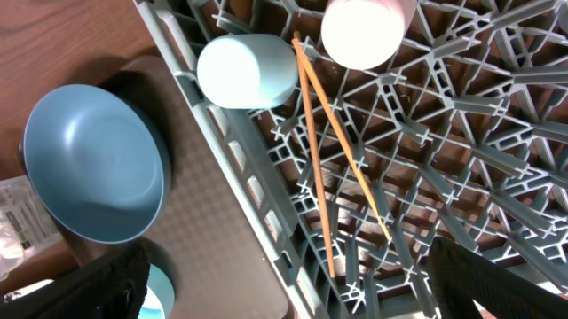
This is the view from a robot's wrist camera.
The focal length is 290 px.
the light blue cup at (98, 159) axial distance ahead of gripper:
29.1 cm
the light blue cup at (98, 159) left or right of hand:
left
